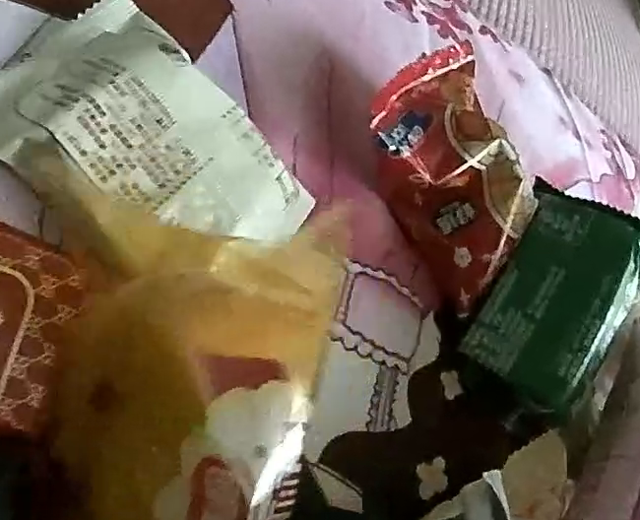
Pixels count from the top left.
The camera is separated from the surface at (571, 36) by 40.0 cm.
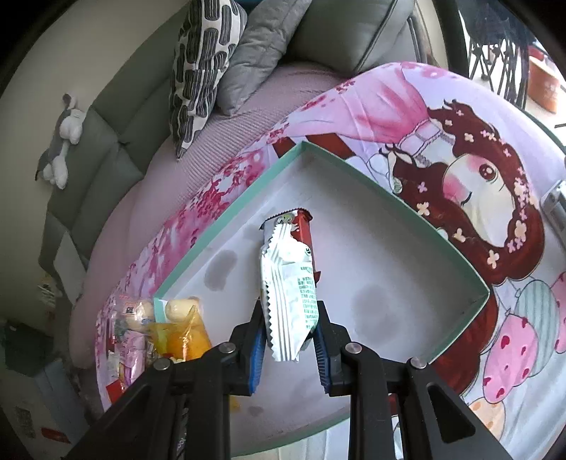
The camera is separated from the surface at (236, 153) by 35.1 cm.
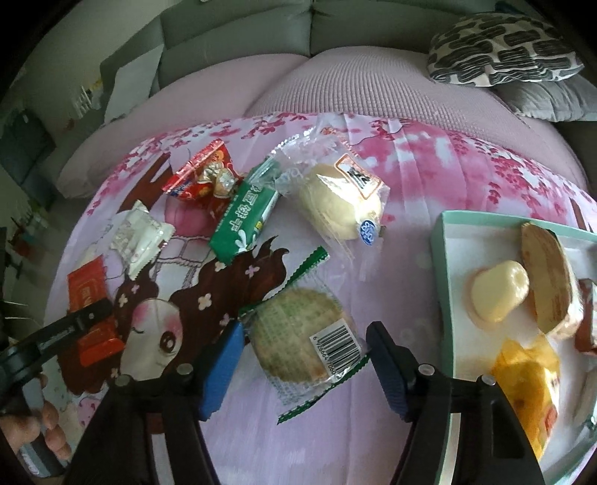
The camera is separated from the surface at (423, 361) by 12.0 cm.
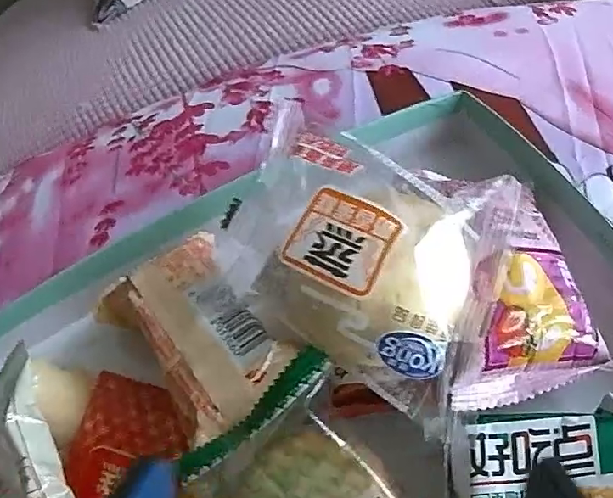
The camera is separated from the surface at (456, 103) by 25.2 cm.
